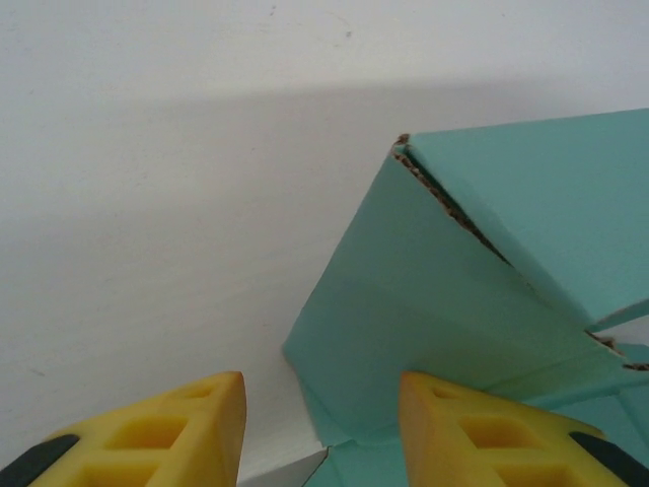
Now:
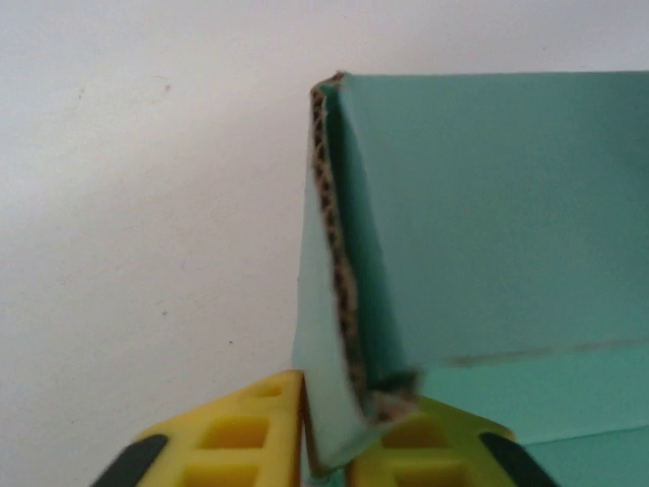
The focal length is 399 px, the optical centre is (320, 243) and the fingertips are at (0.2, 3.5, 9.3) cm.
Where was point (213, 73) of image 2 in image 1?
[388, 33]
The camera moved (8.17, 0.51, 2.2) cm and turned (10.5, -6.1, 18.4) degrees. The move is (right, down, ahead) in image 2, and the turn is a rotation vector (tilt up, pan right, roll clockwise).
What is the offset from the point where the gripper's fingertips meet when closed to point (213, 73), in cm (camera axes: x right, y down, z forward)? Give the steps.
In image 1: (388, 33)
Lens distortion: small
Corrected for the turn = (388, 33) rotated by (-10.5, 6.1, -18.4) degrees = (370, 100)
Shift in x = 370 - 213 = 157 px
Pixels from centre = 370 - 320 = 50 px
Depth = (focal length * move right - pixels from centre * move ahead) / shift = (399 * 8.17 - 50 * 2.2) / 157 = (3259.83 - 110) / 157 = 3149.83 / 157 = 20.1 cm
Right of the camera = (x - centre x) * depth / focal length = (213 - 320) * 20.1 / 399 = -5.4 cm
Down from the camera = (y - centre y) * depth / focal length = (73 - 243) * 20.1 / 399 = -8.6 cm
From the fingertips = (right, down, depth) - fingertips = (-5.4, -8.6, 20.1) - (0.2, 3.5, 9.3) = (-5.6, -12.1, 10.8) cm
Between the fingers? no
